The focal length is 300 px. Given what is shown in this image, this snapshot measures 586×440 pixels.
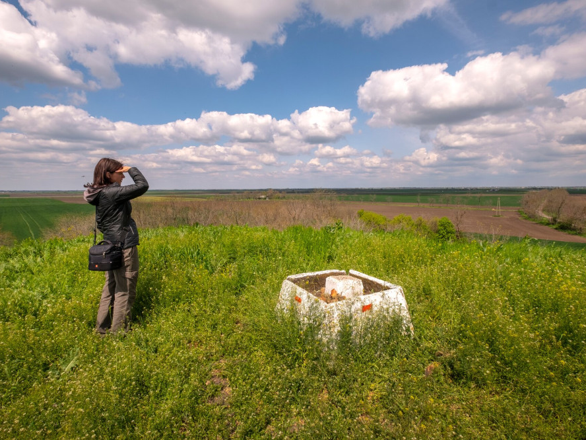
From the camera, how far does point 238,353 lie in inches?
142

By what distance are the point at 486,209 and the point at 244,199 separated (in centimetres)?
7190

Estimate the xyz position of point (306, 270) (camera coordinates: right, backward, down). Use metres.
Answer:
(0.27, -6.08, 1.04)

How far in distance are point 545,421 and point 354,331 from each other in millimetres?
1758

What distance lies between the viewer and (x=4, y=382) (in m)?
3.01

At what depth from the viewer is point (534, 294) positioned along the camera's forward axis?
4.23 m

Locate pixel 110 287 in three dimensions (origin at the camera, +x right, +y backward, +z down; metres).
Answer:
(-2.42, -3.89, 0.89)

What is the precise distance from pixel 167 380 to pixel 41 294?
3.61 m

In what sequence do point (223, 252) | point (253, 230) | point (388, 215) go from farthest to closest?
1. point (388, 215)
2. point (253, 230)
3. point (223, 252)

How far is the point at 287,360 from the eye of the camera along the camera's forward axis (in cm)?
330

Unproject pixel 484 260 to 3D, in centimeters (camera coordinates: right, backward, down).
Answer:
(355, -557, 76)

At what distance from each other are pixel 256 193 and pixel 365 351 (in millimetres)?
31067

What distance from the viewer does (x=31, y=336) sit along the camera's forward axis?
359cm

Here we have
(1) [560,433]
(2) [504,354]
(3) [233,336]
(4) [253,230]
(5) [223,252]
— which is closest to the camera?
(1) [560,433]

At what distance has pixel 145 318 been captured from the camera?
445 centimetres

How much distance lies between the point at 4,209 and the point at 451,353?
8530 cm

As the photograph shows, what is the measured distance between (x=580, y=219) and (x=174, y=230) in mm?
51556

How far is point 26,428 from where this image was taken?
2409 millimetres

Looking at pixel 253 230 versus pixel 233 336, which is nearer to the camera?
pixel 233 336

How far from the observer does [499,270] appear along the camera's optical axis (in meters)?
5.18

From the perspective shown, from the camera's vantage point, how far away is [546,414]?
266 cm

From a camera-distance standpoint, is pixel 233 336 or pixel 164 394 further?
pixel 233 336

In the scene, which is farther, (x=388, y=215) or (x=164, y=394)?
(x=388, y=215)
